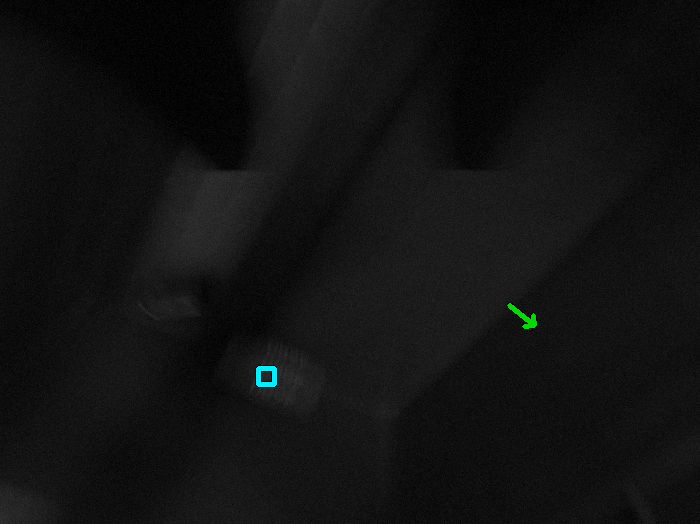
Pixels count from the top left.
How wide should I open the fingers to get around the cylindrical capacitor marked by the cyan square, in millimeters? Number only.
48

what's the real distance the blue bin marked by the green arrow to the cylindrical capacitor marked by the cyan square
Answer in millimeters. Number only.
200

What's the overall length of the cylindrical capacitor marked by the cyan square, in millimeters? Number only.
85

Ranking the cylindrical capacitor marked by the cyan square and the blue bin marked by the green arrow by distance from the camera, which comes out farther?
cylindrical capacitor

